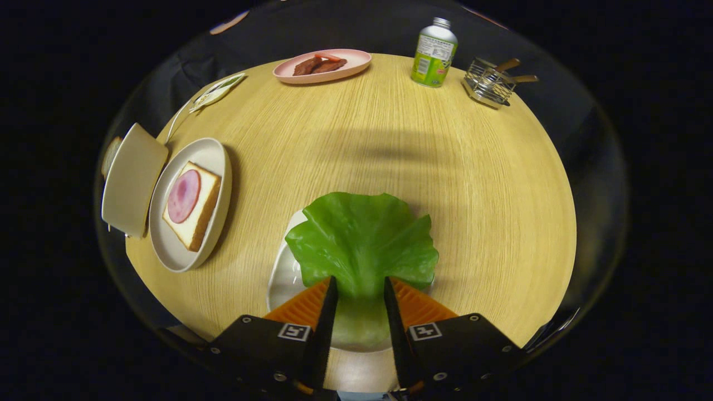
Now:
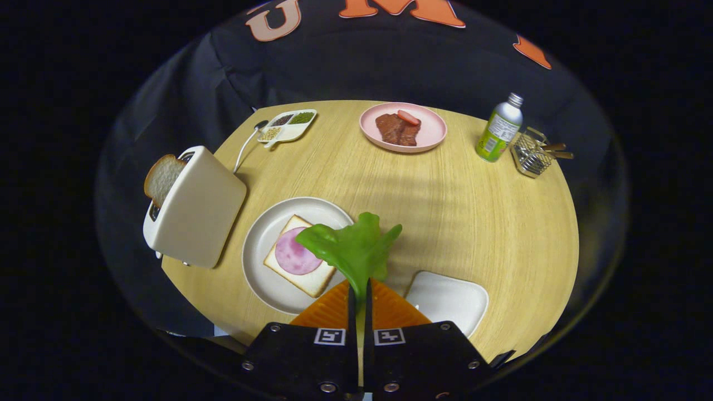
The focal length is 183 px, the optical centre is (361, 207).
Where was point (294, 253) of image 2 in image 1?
[178, 199]
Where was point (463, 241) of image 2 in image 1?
[379, 165]
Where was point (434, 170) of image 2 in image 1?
[348, 95]
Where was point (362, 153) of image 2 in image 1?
[271, 94]
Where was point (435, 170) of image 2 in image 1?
[350, 95]
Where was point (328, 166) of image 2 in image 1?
[235, 112]
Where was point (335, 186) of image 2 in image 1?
[234, 126]
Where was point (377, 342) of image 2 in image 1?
on the gripper
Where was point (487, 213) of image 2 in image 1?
[421, 132]
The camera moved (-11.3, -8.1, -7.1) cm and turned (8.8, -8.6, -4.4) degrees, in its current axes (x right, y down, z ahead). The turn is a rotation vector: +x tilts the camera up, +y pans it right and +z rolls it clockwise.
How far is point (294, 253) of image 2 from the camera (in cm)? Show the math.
Match in image 1: (178, 199)
Lens distortion: too large to triangulate
Estimated depth ≈ 24.7 cm
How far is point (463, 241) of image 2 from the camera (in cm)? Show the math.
Match in image 1: (379, 165)
Lens distortion: too large to triangulate
Estimated depth ≈ 25.6 cm
